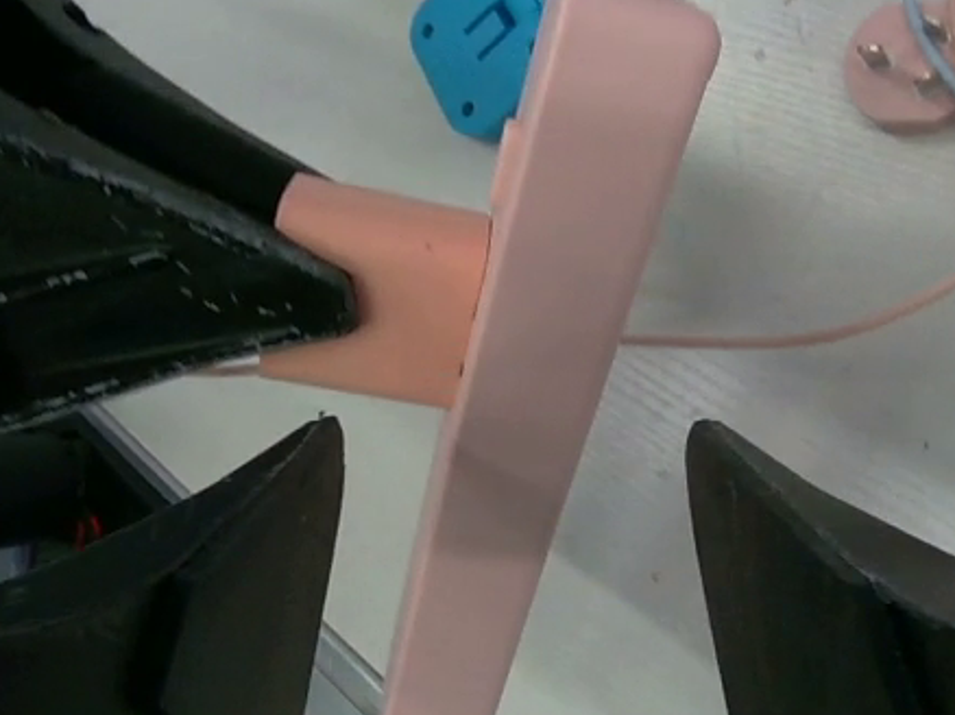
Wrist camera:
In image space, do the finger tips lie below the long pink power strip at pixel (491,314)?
Yes.
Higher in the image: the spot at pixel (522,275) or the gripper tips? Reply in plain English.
In the image, the spot at pixel (522,275) appears higher than the gripper tips.
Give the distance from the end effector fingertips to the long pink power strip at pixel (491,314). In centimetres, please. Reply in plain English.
The gap from the gripper tips to the long pink power strip at pixel (491,314) is around 2.3 centimeters.
